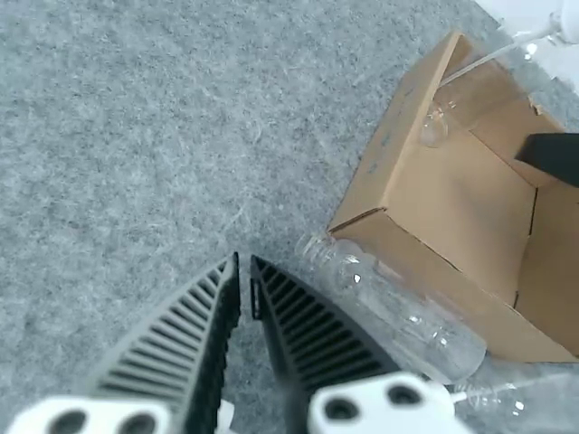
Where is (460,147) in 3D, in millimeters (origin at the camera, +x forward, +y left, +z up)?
(338, -141, 60)

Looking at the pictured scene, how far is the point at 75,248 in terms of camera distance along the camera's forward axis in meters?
0.184

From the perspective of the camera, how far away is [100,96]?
0.213 metres

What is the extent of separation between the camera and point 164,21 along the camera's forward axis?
0.794 ft

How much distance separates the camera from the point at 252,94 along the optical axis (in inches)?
9.77

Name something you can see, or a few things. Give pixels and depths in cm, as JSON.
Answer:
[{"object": "box", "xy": [452, 181], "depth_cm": 32.3}, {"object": "uncapped bottle", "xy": [390, 312], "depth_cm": 22.2}]

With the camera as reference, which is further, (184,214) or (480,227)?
(480,227)

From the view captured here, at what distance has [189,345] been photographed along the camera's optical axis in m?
0.096

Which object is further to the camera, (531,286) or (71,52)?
(531,286)

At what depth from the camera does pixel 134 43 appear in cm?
23.0

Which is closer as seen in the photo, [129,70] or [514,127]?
[129,70]

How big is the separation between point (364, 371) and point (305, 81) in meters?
0.219

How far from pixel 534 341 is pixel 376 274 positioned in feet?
0.321

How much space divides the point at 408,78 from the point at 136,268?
9.29 inches

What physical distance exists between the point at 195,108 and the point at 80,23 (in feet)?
0.247

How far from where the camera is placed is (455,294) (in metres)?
0.218

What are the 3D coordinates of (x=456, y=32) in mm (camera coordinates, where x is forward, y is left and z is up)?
(292, -119, 134)

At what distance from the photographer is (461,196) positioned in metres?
0.321
